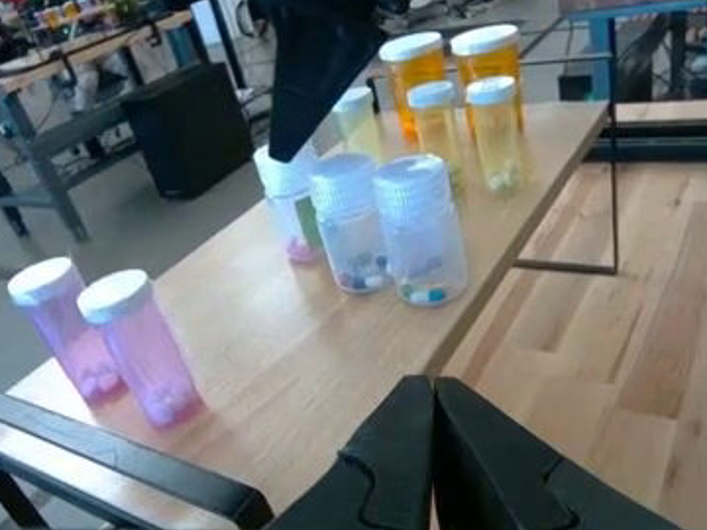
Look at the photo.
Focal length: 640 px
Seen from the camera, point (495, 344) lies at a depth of 47.8 centimetres.
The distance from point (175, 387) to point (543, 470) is 20.9 centimetres.
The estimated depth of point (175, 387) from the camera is 25.5 centimetres.
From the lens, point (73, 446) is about 23.0 centimetres away.
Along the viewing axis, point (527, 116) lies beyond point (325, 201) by 17.7 centimetres.
